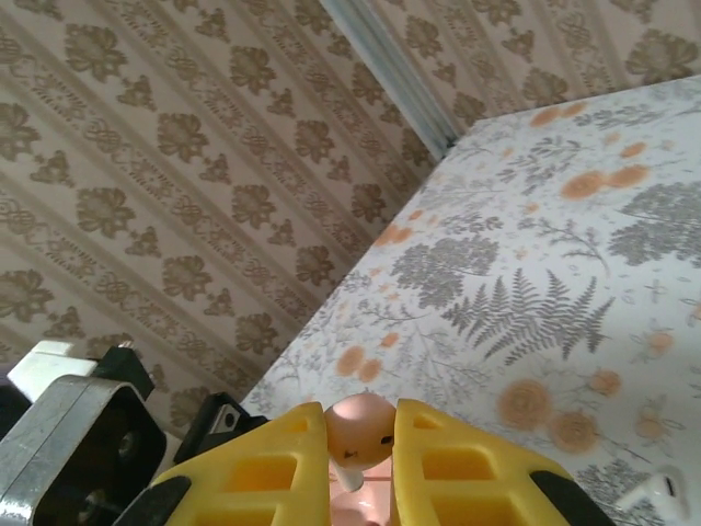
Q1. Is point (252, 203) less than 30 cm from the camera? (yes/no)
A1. No

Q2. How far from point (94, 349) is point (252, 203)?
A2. 29.1 cm

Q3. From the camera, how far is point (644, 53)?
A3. 44.9 cm

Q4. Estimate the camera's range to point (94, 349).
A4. 56.4 cm

